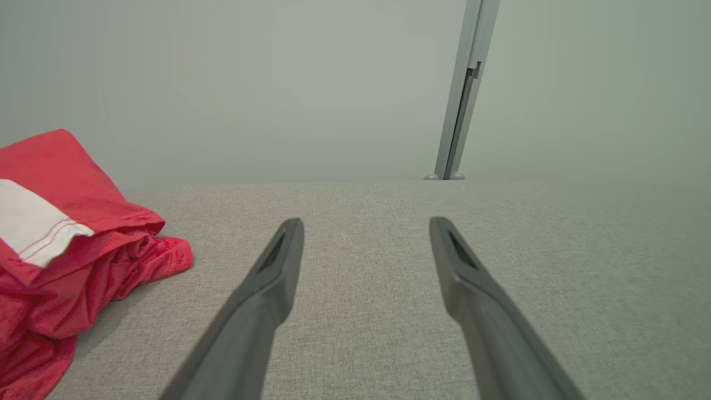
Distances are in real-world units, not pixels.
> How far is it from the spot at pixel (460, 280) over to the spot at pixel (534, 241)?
~0.304 metres
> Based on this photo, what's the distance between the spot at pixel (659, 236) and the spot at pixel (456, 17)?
~0.506 metres
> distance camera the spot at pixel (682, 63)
~0.685 metres
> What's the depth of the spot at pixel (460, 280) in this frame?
~0.075 metres
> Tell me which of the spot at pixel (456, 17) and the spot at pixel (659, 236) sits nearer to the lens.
The spot at pixel (659, 236)
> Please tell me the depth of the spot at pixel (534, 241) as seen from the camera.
~0.328 metres
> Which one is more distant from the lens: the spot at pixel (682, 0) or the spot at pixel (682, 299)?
The spot at pixel (682, 0)
